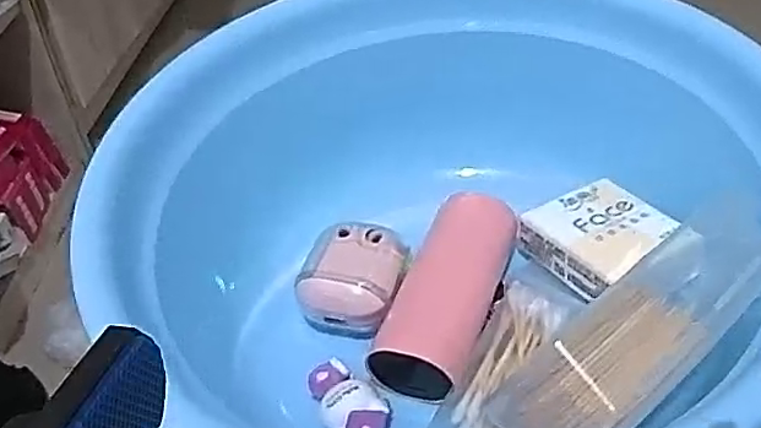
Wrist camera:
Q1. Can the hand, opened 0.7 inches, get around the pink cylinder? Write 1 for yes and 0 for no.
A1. 0

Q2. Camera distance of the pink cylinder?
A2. 10 inches

